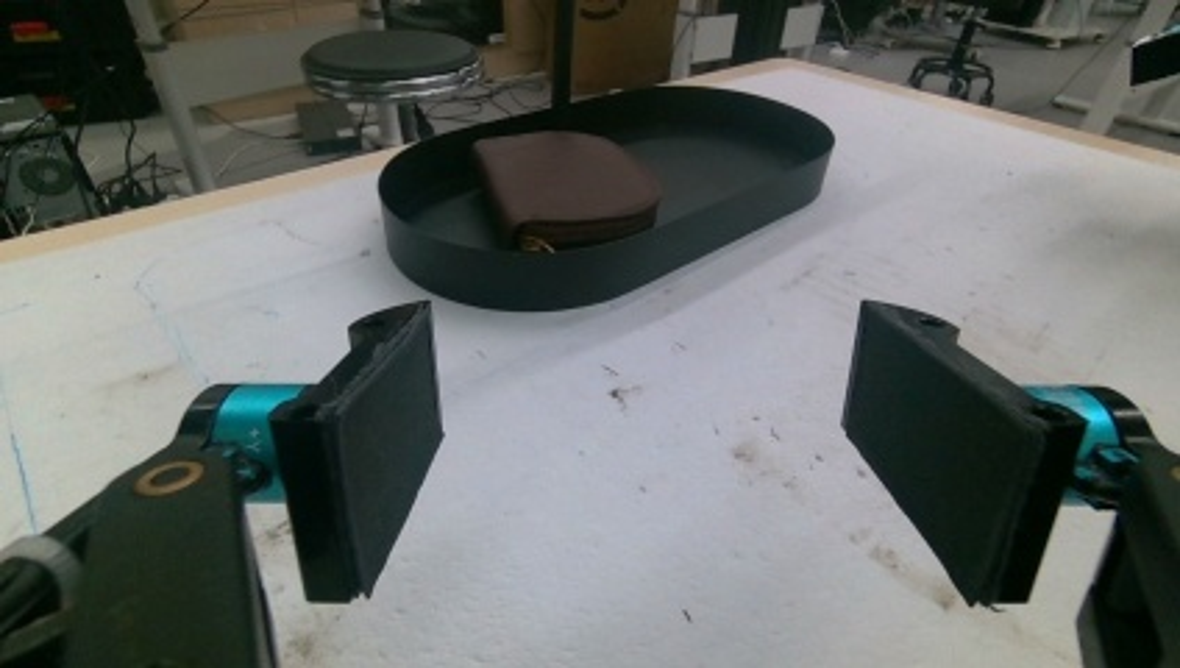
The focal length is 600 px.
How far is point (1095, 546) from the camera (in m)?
0.182
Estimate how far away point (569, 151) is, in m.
0.339
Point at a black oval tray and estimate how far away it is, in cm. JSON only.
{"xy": [736, 148], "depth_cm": 43.3}
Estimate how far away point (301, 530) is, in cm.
7.2
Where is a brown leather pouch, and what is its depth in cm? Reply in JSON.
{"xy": [574, 193], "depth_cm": 29.9}
